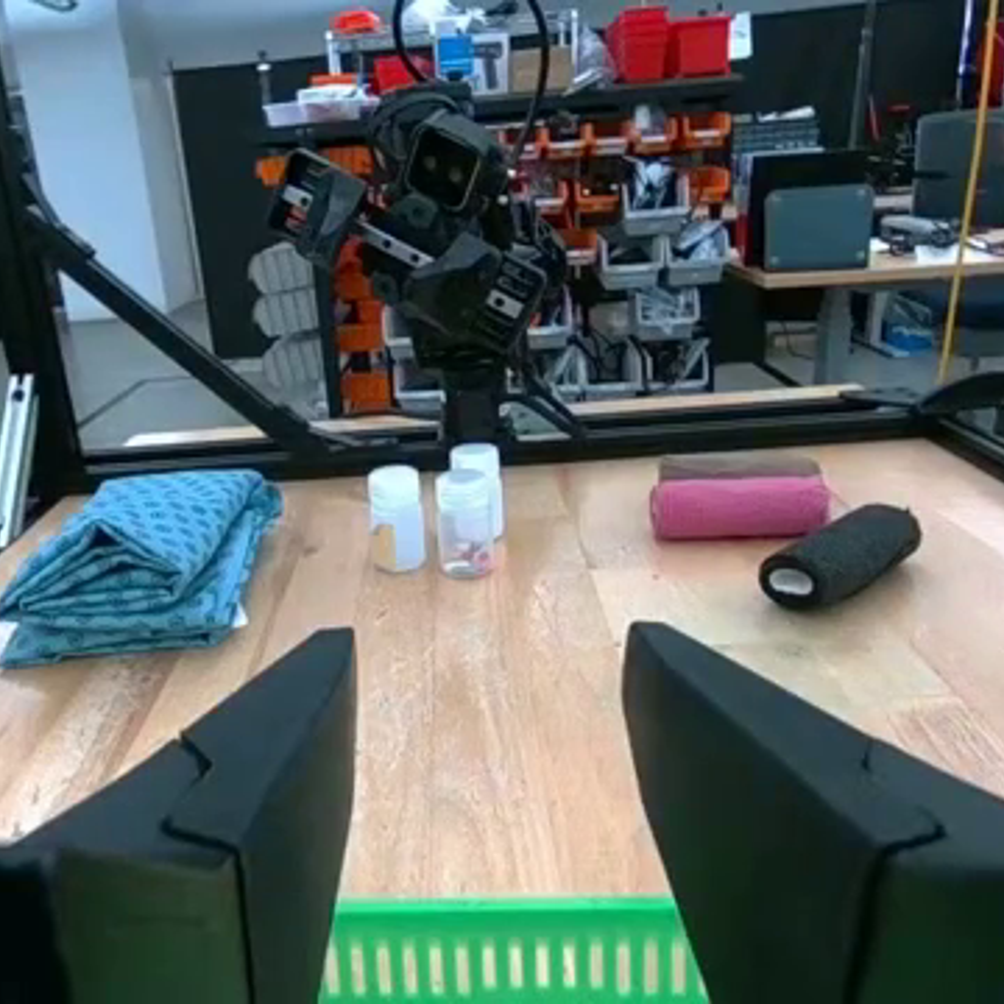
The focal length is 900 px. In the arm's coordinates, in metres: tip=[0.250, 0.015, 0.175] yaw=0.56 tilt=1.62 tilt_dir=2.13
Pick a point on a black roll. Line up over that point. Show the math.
Black roll: pixel (821, 570)
Where the gripper would land: below the picture
Gap right in the picture ~ 0.193 m
Gap up in the picture ~ 0.337 m
Picture right, in the arm's axes = (cos(yaw), sin(yaw)) = (cos(0.56), sin(0.56)) = (0.847, 0.531)
Picture up, in the arm's axes = (-sin(yaw), cos(yaw)) = (-0.531, 0.847)
Move = gap right * picture right + gap up * picture up = 0.193 * (0.847, 0.531) + 0.337 * (-0.531, 0.847) = (-0.015, 0.388) m
Target = tip + move = (0.250, 0.015) + (-0.015, 0.388) = (0.235, 0.403) m
Distance to move = sqrt((-0.015)**2 + 0.388**2) = 0.388 m
Already lined up (within 0.02 m)? 0.388 >= 0.02, so no
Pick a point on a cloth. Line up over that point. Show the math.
Cloth: pixel (132, 584)
Where the gripper would land: below the picture
Gap right in the picture ~ -0.174 m
Gap up in the picture ~ 0.364 m
Picture right, in the arm's axes = (cos(yaw), sin(yaw)) = (cos(0.56), sin(0.56)) = (0.847, 0.531)
Picture up, in the arm's axes = (-sin(yaw), cos(yaw)) = (-0.531, 0.847)
Move = gap right * picture right + gap up * picture up = -0.174 * (0.847, 0.531) + 0.364 * (-0.531, 0.847) = (-0.341, 0.216) m
Target = tip + move = (0.250, 0.015) + (-0.341, 0.216) = (-0.091, 0.231) m
Distance to move = sqrt((-0.341)**2 + 0.216**2) = 0.404 m
Already lined up (within 0.02 m)? 0.404 >= 0.02, so no
